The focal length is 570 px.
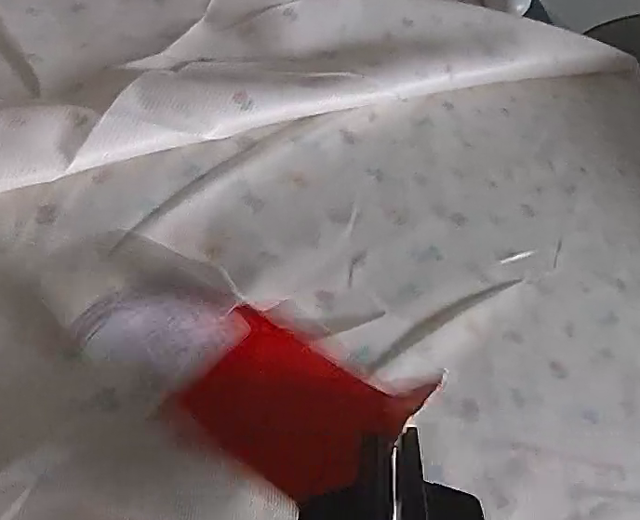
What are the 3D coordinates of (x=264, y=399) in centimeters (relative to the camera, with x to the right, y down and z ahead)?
(-1.4, 3.4, 13.8)

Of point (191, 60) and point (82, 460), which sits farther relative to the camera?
point (191, 60)

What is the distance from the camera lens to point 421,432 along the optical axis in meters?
0.152

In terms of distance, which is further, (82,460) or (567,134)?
(567,134)

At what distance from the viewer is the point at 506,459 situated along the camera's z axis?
156mm

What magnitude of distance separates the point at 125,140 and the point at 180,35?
0.273 feet

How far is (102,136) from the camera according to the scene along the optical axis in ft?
0.557

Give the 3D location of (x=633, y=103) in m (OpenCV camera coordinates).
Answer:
(0.260, -0.138, 0.420)

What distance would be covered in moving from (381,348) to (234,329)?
4.5 cm

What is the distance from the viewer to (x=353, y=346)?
16.4cm

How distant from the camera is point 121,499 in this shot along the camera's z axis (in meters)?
0.114

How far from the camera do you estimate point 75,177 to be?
0.167 meters

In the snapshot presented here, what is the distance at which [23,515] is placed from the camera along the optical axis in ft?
0.338

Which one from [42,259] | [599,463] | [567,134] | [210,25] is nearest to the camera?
[42,259]

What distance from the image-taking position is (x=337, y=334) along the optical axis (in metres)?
0.164

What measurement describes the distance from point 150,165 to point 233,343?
0.233ft

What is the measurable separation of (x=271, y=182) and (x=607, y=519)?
0.160m

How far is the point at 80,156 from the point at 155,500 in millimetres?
105

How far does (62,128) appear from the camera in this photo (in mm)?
162

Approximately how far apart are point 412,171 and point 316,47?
8.0cm

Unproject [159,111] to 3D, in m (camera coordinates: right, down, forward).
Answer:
(-0.055, -0.051, 0.185)

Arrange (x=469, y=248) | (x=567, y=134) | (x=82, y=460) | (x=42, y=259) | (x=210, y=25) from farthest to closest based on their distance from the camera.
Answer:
(x=567, y=134) > (x=210, y=25) > (x=469, y=248) > (x=42, y=259) > (x=82, y=460)

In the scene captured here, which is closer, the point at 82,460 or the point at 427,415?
the point at 82,460
